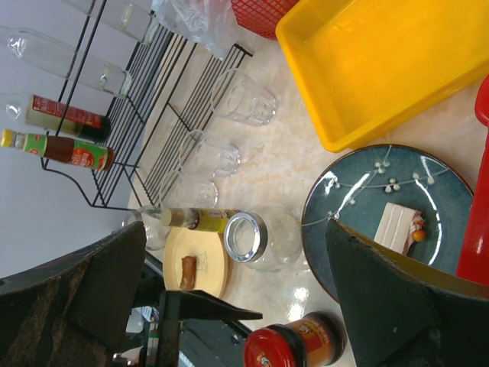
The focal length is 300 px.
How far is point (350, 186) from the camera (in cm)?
40.7
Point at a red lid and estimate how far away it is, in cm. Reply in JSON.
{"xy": [267, 349], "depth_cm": 31.7}
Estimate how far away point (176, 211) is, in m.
0.459
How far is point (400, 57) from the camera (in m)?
0.395
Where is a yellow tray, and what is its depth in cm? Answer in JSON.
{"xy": [372, 61], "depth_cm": 42.1}
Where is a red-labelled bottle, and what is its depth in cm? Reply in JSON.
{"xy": [69, 151], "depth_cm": 57.5}
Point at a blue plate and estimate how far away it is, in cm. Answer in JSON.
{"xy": [352, 191], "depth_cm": 40.6}
